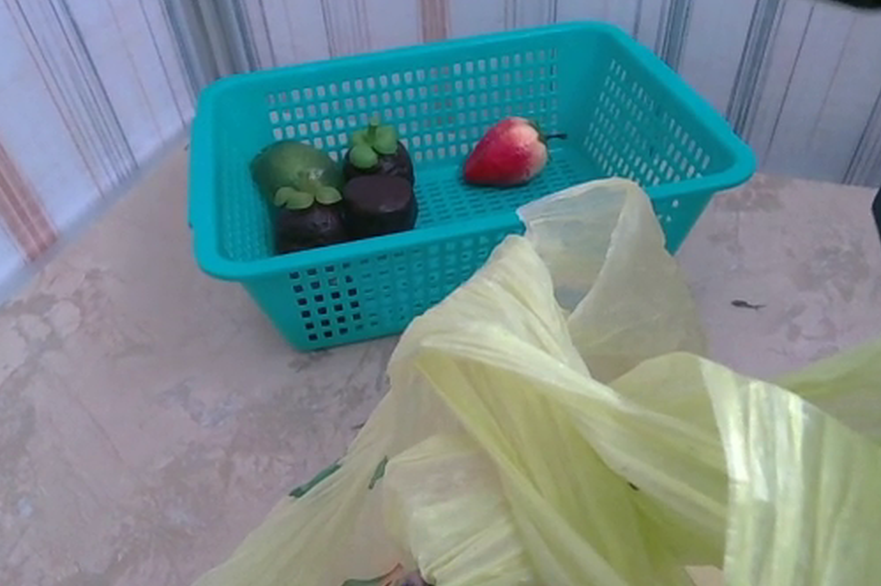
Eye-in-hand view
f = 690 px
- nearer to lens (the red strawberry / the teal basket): the teal basket
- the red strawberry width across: 6 cm
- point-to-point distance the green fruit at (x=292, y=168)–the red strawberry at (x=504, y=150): 18 cm
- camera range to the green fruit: 54 cm
